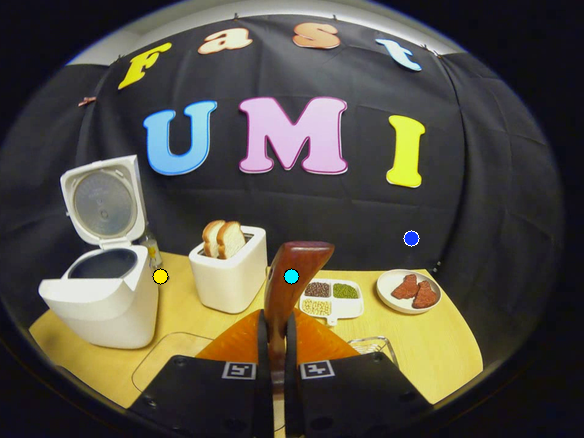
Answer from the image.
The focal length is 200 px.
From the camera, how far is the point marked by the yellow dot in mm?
That's 500 millimeters.
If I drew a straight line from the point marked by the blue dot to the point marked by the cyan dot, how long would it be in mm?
Close to 772 millimeters.
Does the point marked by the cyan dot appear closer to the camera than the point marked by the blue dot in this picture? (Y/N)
Y.
